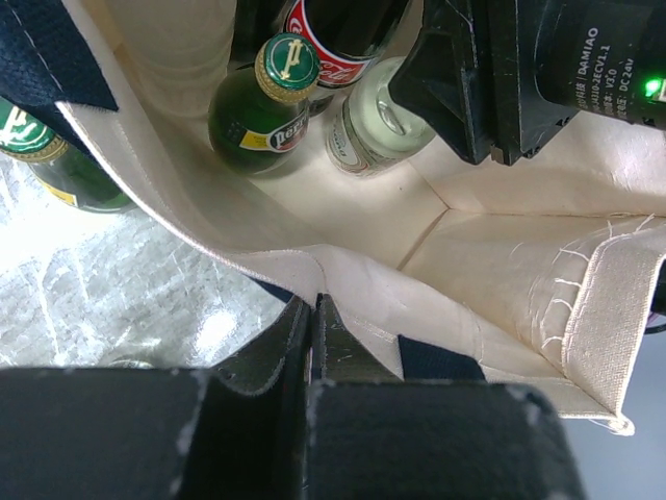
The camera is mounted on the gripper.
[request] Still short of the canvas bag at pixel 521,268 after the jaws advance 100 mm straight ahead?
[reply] no
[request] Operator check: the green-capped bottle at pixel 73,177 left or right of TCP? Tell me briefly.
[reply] left
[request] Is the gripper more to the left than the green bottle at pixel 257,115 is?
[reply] no
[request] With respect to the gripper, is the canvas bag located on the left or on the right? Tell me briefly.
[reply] It's right for the canvas bag.
